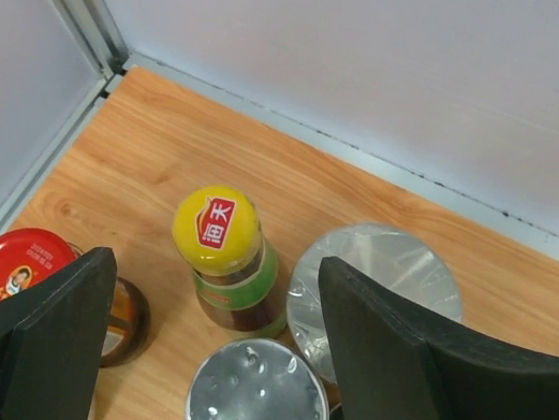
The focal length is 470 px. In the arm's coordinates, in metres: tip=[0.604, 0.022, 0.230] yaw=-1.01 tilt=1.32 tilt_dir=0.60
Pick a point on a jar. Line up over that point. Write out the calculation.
Jar: pixel (230, 255)
Where the gripper would land: (234, 307)
Offset right in the image ~ 0.003 m
Offset up in the image ~ 0.008 m
Image right, in the arm's axes = (cos(yaw), sin(yaw)) = (cos(-1.01), sin(-1.01)) = (0.532, -0.847)
Image up, in the arm's axes = (-sin(yaw), cos(yaw)) = (0.847, 0.532)
Move = offset right * image right + offset up * image up = 0.003 * (0.532, -0.847) + 0.008 * (0.847, 0.532) = (0.008, 0.002) m
Goal = tip + move = (0.604, 0.022) + (0.008, 0.002) = (0.612, 0.024) m
Distance to move = sqrt(0.008**2 + 0.002**2) = 0.008 m
Lined up already (within 0.02 m)? 0.008 < 0.02, so yes
